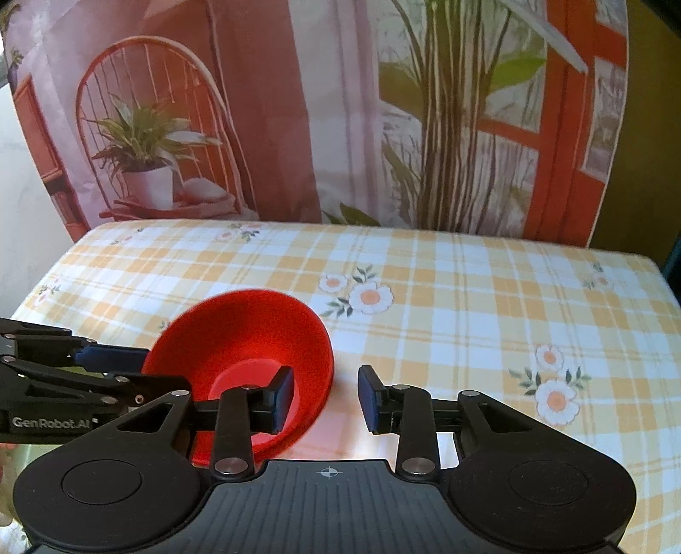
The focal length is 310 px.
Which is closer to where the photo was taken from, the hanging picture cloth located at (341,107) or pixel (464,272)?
pixel (464,272)
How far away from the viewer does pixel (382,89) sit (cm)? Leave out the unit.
30.4
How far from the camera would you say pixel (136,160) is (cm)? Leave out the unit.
47.7
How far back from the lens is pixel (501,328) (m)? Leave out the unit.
0.234
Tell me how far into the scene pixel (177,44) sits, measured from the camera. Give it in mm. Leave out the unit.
302
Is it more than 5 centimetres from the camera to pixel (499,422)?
yes
